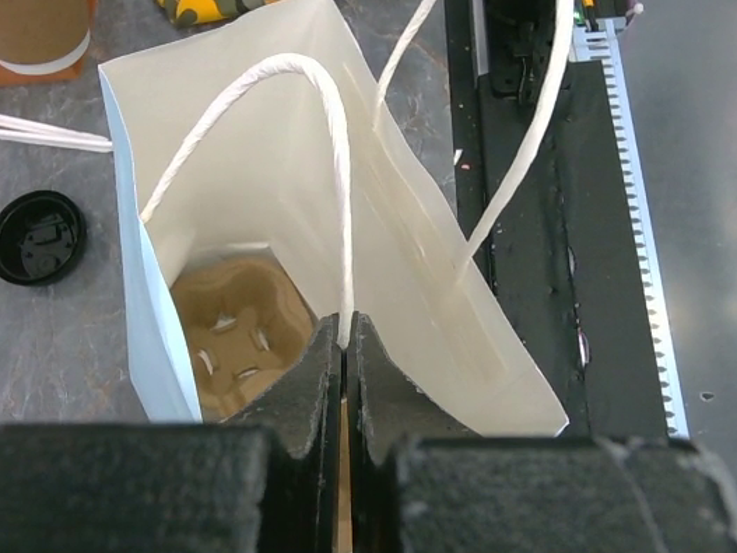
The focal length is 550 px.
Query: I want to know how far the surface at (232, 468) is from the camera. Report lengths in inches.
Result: 1.3 in
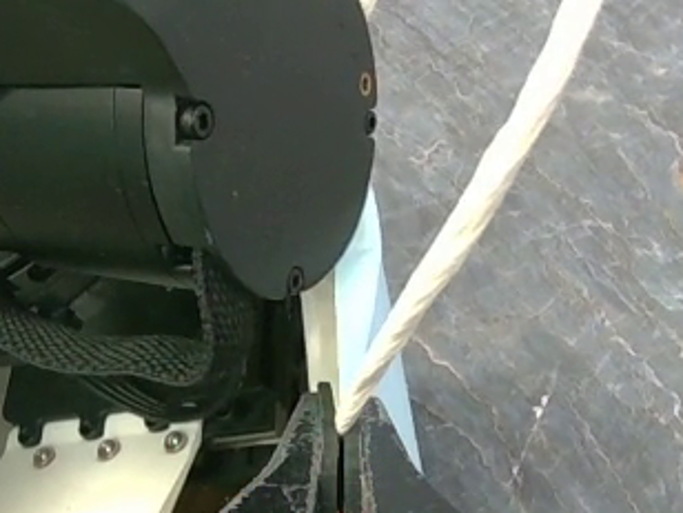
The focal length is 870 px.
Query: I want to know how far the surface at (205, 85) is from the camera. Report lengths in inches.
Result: 4.5 in
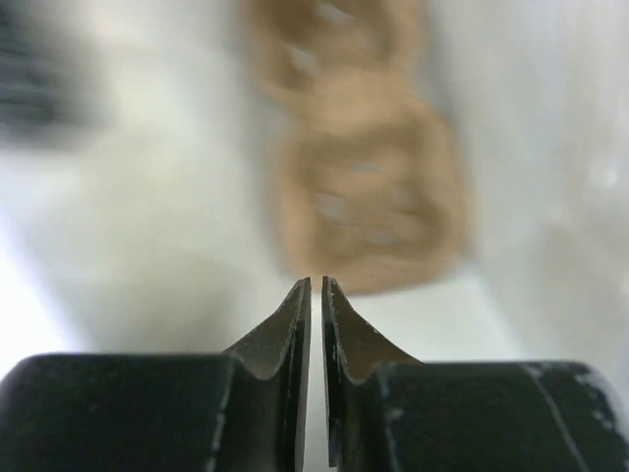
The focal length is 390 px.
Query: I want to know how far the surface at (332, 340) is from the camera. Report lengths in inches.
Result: 3.4 in
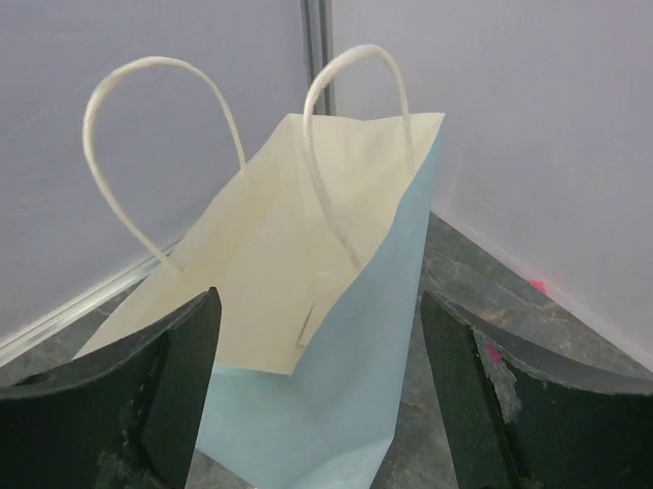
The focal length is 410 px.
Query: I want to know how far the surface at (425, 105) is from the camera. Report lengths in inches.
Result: 19.7 in
